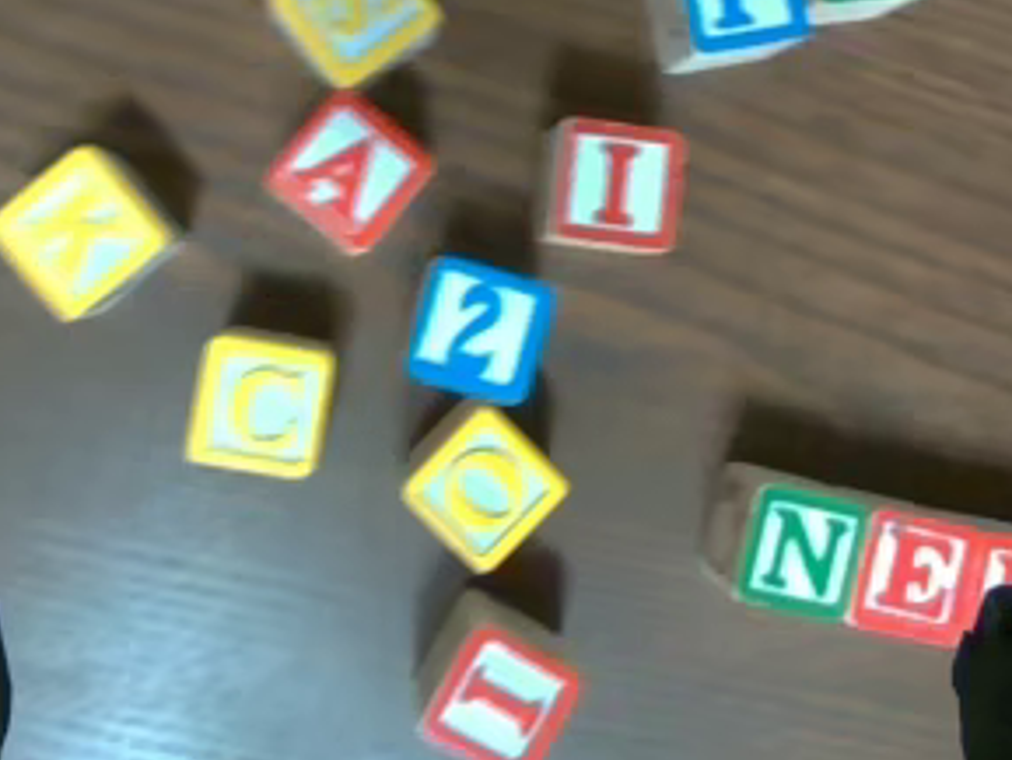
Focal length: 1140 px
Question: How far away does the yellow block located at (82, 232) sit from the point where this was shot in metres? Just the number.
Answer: 0.261

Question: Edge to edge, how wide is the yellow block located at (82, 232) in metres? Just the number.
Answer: 0.033

